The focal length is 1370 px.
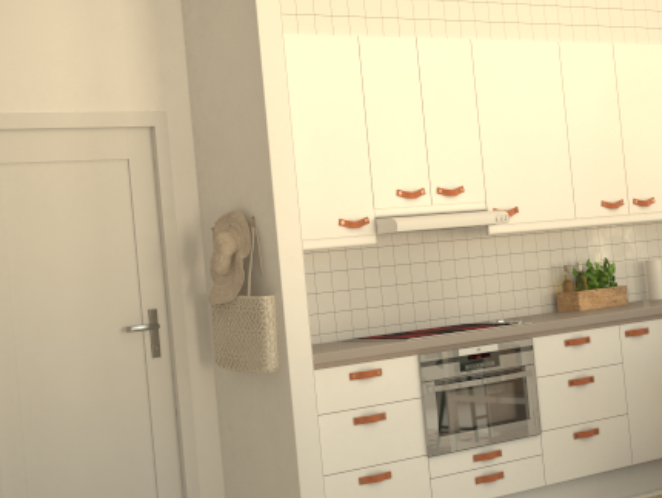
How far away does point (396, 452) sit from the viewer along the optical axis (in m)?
5.94

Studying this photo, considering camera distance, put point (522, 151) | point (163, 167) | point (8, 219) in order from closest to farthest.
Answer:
point (8, 219), point (163, 167), point (522, 151)

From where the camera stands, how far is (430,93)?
6.47m

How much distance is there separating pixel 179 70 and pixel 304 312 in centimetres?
127

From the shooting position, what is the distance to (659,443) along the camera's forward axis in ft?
22.6

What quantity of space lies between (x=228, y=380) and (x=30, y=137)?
134 cm

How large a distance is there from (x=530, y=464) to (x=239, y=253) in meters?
1.78

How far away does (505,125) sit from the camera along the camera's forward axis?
6737 mm

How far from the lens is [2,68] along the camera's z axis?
5.60 metres

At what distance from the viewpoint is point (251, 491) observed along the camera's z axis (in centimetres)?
589

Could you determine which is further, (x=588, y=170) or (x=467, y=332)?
(x=588, y=170)

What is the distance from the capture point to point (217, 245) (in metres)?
5.75

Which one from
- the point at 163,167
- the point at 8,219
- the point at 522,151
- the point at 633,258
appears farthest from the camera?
the point at 633,258

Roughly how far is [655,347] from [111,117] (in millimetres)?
2993

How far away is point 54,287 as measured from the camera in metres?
5.71

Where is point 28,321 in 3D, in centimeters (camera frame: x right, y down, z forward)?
(-124, 30, 564)

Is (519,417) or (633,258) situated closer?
(519,417)

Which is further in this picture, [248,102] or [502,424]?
[502,424]

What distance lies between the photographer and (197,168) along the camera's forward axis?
6.08 metres

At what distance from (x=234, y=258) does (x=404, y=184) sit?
40.0 inches

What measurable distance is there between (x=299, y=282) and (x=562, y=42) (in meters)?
2.25

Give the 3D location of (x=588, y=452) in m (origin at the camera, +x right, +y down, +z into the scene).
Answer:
(1.25, 0.98, 6.61)

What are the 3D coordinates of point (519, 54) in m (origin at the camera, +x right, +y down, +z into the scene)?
(0.95, -0.97, 6.82)
